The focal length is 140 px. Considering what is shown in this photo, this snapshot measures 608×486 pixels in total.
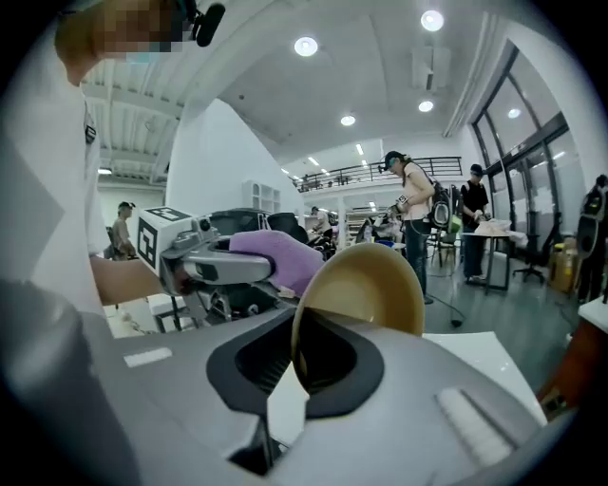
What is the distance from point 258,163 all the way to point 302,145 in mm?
4190

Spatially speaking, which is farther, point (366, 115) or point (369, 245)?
point (366, 115)

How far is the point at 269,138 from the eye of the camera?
226.12 inches

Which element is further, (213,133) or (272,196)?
(272,196)

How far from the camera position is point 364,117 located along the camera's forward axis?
4308 millimetres

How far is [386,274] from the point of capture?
0.416ft

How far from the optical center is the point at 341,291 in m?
0.13

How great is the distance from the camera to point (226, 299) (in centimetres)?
82.0

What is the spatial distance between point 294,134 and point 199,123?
18.440ft

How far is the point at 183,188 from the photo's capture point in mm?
1114

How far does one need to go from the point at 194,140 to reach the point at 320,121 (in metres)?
5.51

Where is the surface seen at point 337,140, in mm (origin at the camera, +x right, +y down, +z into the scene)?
(1620, -4366, 5537)

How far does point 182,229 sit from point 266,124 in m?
6.76

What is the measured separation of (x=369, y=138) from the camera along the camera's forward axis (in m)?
5.05

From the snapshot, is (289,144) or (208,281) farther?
(289,144)

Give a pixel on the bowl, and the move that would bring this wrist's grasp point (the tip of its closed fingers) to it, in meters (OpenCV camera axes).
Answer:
[365, 289], offset (0.071, -0.001, 0.025)

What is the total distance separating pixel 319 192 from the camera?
6130 millimetres

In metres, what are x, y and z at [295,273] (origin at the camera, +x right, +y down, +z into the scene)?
(-0.006, 0.037, 0.148)
